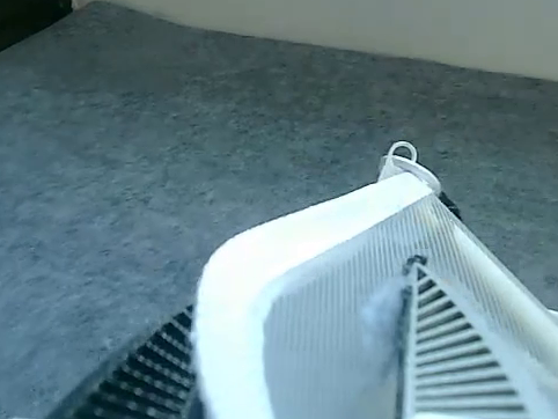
Question: Checking: how far is pixel (184, 196) from my camera right now? Reply in plain English.
Answer: I'd say 33.4 cm.

Question: Pixel (79, 116) — depth? Reply in plain English.
Answer: The depth is 40.8 cm.

Question: Please report the distance between the lens and pixel (549, 229). Reply in plain English.
Answer: The depth is 30.7 cm.

Question: Check: pixel (481, 0) nearer than 50 cm to camera? (yes/no)
Answer: Yes.

Question: Pixel (321, 192): less than 64 cm from camera? (yes/no)
Answer: Yes.

Question: Pixel (161, 351) or pixel (17, 264), which one's closer? Reply in plain English.
Answer: Pixel (161, 351) is in front.

